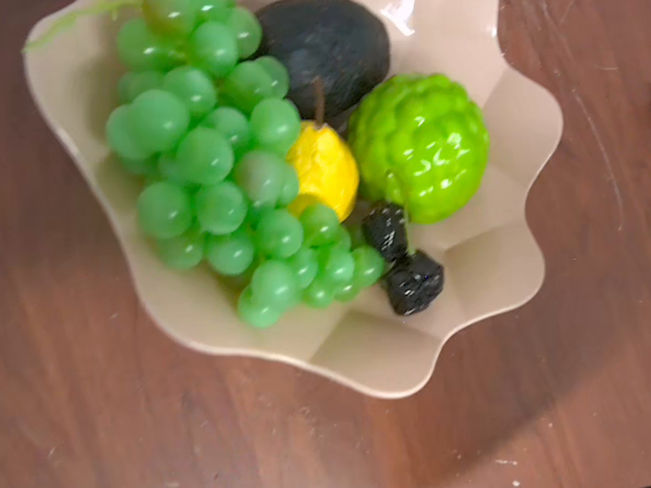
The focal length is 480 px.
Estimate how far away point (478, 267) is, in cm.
27.0
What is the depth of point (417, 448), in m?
0.29
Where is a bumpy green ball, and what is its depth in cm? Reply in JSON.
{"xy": [421, 147], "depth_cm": 23.0}
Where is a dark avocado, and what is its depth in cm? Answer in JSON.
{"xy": [328, 50], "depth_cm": 23.1}
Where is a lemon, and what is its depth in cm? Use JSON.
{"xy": [328, 175], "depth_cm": 22.5}
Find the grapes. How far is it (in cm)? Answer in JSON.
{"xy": [201, 147], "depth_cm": 16.7}
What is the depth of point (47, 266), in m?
0.22
